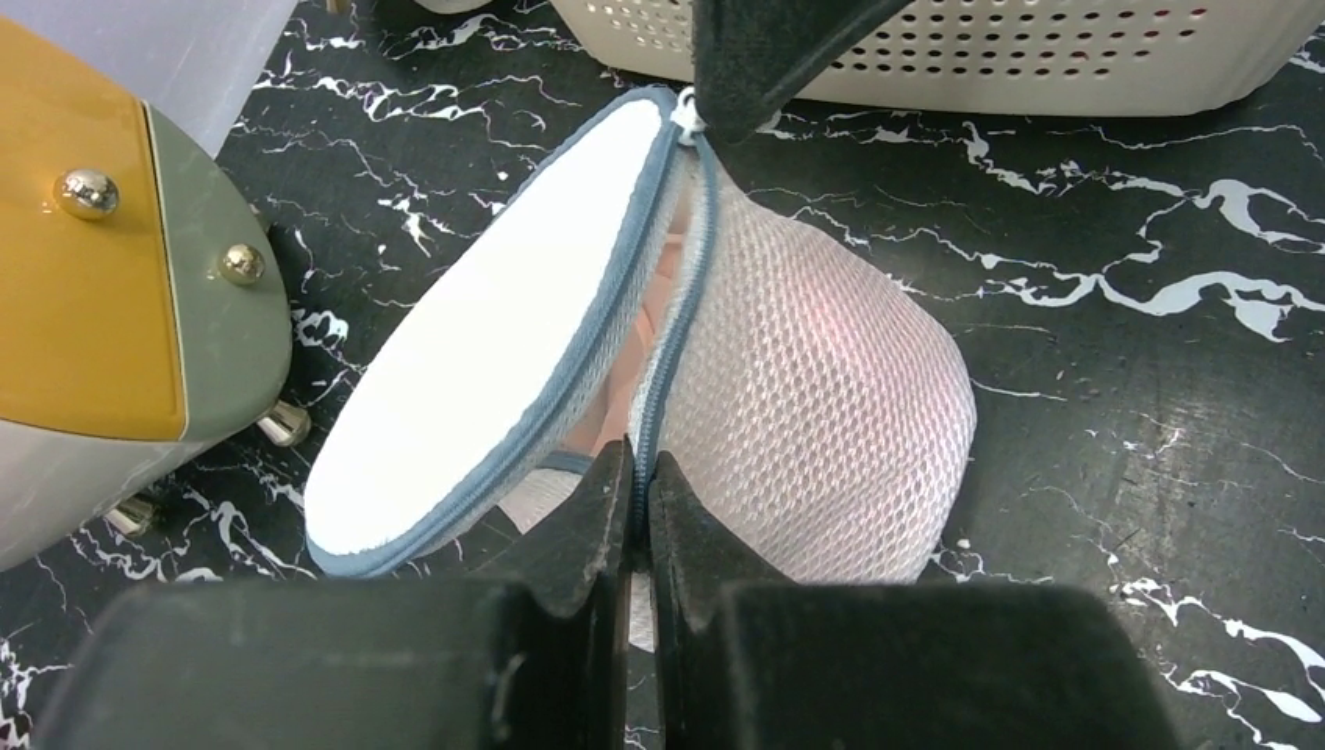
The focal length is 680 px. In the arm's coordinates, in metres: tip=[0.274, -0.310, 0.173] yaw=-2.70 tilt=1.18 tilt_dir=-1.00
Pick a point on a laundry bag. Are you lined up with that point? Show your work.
Laundry bag: pixel (650, 313)
Where the gripper would land if lowered straight down: (760, 522)
Gap right in the image ≈ 0.005 m, after correcting for the viewing angle (in raw pixels, the point is left of the landing spot)
Gap up in the image ≈ 0.031 m
Image right, in the arm's axes = (cos(yaw), sin(yaw)) = (cos(-2.70), sin(-2.70)) = (-0.904, -0.427)
Image up, in the arm's axes = (-sin(yaw), cos(yaw)) = (0.427, -0.904)
Move = gap right * image right + gap up * image up = 0.005 * (-0.904, -0.427) + 0.031 * (0.427, -0.904) = (0.009, -0.030) m
New position = tip + move = (0.274, -0.310) + (0.009, -0.030) = (0.283, -0.340) m
Distance to move = sqrt(0.009^2 + (-0.030)^2) = 0.031 m
Lined up (within 0.02 m)? 0.031 >= 0.02, so no
